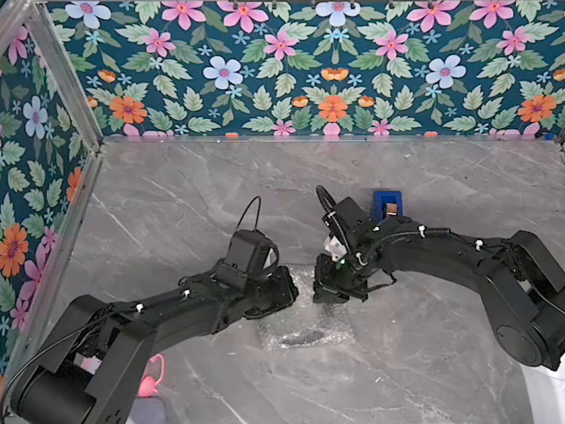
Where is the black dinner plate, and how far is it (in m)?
(308, 337), 0.886 m
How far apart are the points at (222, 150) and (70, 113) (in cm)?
36.4
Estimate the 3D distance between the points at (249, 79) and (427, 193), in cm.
47.9
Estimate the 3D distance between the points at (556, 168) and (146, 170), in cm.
97.2
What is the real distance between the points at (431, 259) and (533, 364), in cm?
16.6
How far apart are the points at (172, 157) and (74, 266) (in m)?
0.34
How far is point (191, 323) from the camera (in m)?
0.60
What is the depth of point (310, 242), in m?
1.04
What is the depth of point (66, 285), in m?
0.98
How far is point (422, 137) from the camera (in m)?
1.26
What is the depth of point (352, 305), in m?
0.95
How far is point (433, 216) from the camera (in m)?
1.09
